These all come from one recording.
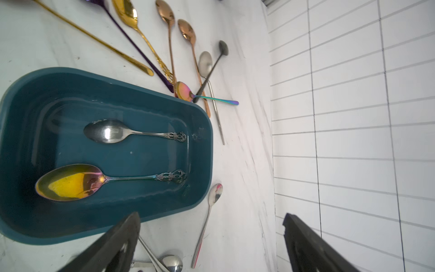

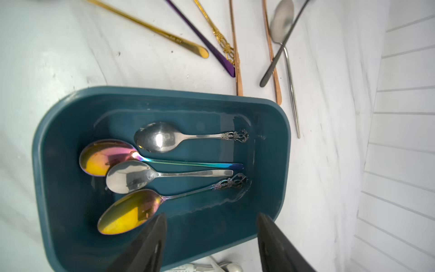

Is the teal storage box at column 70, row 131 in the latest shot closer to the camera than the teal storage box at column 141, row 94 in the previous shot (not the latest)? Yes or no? yes
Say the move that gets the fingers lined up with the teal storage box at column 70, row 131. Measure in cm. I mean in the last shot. left 12.3 and up 3.2
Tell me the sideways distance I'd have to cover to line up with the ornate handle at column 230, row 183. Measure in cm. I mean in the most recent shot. right 2.8
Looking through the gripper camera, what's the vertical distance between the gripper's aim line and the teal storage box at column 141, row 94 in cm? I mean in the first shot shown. up 4.2
